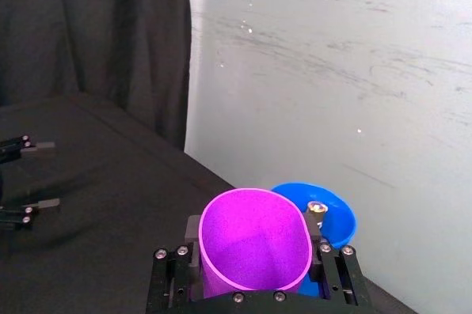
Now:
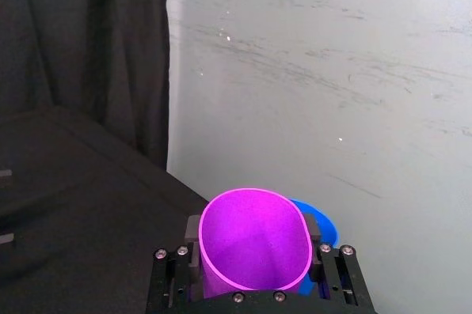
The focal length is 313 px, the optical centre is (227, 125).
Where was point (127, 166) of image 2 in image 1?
[152, 150]
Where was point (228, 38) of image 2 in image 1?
[250, 30]
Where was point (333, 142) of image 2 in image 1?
[351, 134]
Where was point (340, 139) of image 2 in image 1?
[359, 131]
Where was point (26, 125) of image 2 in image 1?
[55, 109]
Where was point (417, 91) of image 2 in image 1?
[439, 83]
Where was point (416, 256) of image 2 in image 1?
[432, 248]
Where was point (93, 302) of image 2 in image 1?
[126, 269]
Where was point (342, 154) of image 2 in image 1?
[360, 146]
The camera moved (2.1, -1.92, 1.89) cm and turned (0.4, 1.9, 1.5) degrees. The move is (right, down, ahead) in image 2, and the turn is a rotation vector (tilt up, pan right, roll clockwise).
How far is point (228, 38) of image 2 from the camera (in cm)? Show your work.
Match in image 1: (250, 30)
Lens distortion: small
Without the rotation = (250, 30) rotated by (-0.4, -1.9, -1.5) degrees = (237, 32)
Parallax in x = 237 - 228 = 9 px, too small to triangulate
Depth ≈ 74.8 cm
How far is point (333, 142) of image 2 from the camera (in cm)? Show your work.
Match in image 1: (351, 134)
Lens distortion: small
Without the rotation = (351, 134) rotated by (-0.4, -1.9, -1.5) degrees = (339, 133)
Parallax in y = 133 - 142 = -9 px, too small to triangulate
Depth ≈ 64.9 cm
